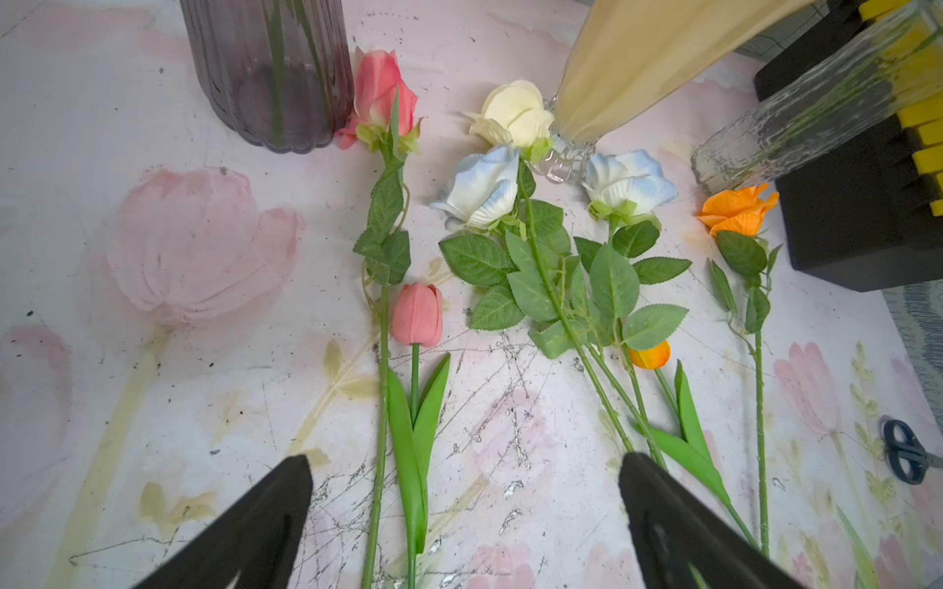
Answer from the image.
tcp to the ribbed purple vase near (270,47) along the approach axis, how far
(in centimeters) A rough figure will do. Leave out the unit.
16
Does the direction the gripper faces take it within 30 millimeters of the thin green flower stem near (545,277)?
no
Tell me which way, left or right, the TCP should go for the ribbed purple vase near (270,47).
left
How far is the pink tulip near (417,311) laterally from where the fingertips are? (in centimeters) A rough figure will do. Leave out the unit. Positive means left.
+3
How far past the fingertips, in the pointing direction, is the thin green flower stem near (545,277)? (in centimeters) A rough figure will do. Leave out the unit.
19
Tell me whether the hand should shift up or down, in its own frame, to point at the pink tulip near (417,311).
down
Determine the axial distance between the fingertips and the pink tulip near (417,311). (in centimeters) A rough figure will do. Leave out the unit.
13
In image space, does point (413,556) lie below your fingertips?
yes
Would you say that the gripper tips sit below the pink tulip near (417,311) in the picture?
yes
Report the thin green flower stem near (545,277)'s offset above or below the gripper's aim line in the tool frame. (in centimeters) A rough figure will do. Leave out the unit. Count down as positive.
+3
